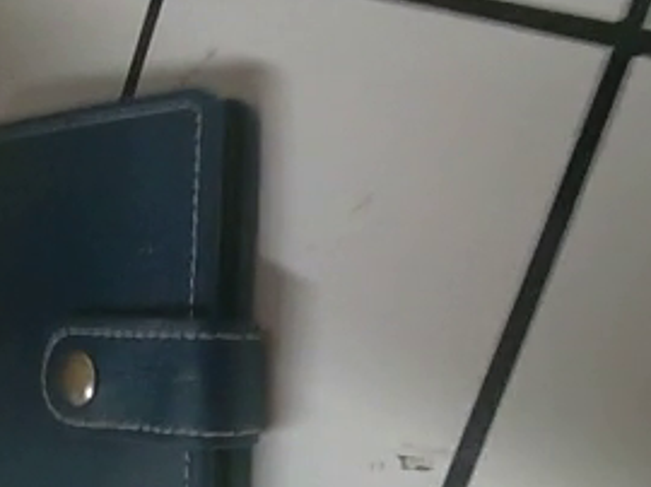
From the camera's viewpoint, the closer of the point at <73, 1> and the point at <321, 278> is the point at <321, 278>.
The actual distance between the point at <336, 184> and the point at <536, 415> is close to 2.1 in.
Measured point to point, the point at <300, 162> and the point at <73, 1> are 3.1 in apart.
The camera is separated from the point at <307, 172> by 6.7 in.
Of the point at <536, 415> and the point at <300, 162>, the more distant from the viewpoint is the point at <300, 162>.
